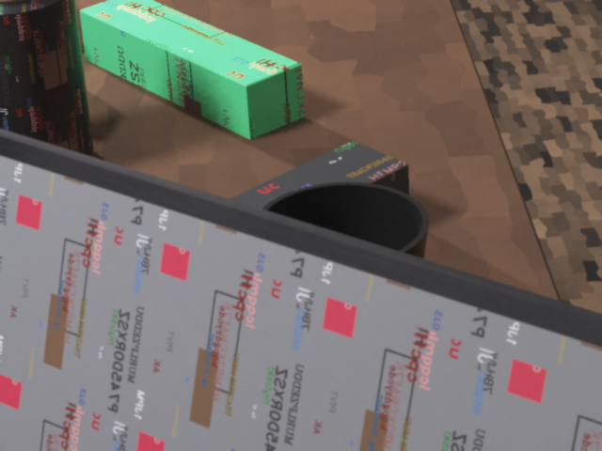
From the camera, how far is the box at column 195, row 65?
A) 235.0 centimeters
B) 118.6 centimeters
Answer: B
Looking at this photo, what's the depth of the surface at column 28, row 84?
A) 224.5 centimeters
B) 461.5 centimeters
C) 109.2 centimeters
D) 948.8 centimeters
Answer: C
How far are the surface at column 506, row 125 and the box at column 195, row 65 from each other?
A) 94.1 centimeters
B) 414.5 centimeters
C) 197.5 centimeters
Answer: C
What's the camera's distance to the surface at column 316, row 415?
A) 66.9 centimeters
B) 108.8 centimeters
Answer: A
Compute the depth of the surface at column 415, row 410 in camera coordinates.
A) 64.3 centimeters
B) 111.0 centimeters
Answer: A
